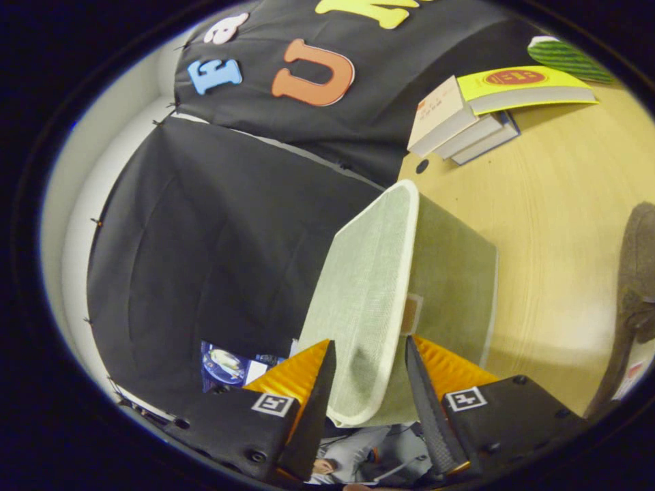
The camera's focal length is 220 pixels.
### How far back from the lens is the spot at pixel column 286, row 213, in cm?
95.7 cm

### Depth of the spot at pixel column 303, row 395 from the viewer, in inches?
3.0 in

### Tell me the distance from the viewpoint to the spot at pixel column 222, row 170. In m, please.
0.870 m

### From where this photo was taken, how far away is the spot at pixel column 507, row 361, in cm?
15.1 cm

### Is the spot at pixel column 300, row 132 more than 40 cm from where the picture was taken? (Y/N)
Y

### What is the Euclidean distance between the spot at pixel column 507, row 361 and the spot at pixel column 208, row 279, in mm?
1116 mm

